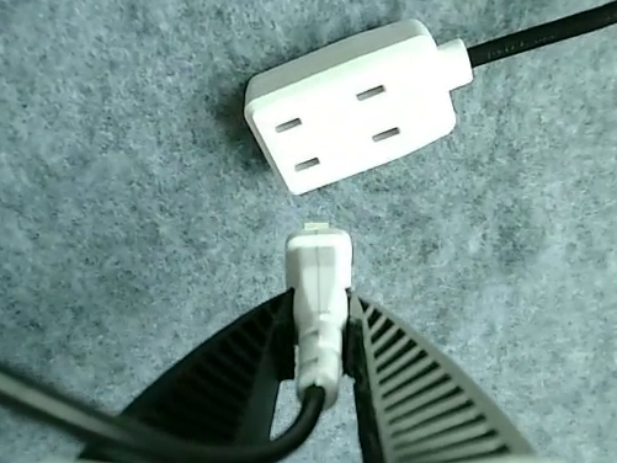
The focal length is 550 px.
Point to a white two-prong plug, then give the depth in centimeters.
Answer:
[318, 275], 12.5 centimeters

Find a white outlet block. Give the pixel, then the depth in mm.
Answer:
[352, 121], 139 mm

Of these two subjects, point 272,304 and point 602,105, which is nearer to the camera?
point 272,304

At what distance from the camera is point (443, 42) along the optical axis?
0.15 metres

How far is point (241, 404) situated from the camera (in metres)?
0.10

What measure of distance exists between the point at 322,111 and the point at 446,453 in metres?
0.09

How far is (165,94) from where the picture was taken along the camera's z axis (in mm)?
152

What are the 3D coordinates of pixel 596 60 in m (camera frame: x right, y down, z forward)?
(0.084, -0.050, 0.161)

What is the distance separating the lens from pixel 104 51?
145 millimetres

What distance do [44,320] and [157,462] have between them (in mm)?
124

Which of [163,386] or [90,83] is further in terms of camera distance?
[90,83]

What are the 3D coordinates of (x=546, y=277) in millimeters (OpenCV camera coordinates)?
(85, 17, 196)

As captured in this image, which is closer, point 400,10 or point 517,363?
point 400,10

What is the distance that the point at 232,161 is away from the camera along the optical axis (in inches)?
6.44

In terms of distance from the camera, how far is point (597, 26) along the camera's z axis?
0.13 metres

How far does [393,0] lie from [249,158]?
0.192ft

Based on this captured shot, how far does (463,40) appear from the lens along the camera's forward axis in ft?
0.50

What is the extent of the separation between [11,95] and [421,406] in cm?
12.9

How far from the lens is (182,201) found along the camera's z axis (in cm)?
16.8
